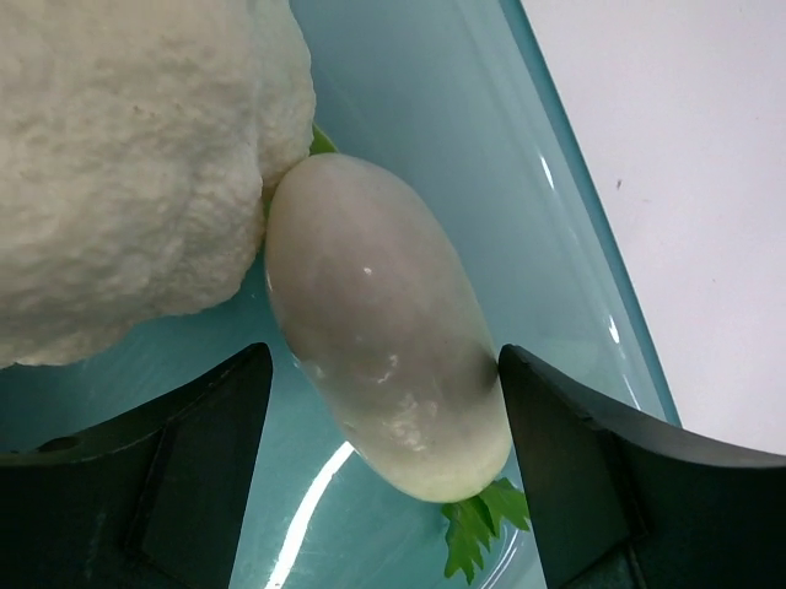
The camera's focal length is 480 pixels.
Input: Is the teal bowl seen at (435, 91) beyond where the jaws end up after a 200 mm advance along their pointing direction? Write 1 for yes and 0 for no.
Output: 0
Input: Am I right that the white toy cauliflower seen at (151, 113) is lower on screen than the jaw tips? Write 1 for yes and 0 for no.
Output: 0.
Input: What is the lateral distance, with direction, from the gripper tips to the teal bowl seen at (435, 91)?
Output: Right 17 mm.
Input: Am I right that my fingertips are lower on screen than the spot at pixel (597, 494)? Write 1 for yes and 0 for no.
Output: 0.
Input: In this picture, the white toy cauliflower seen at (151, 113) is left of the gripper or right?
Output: Left.
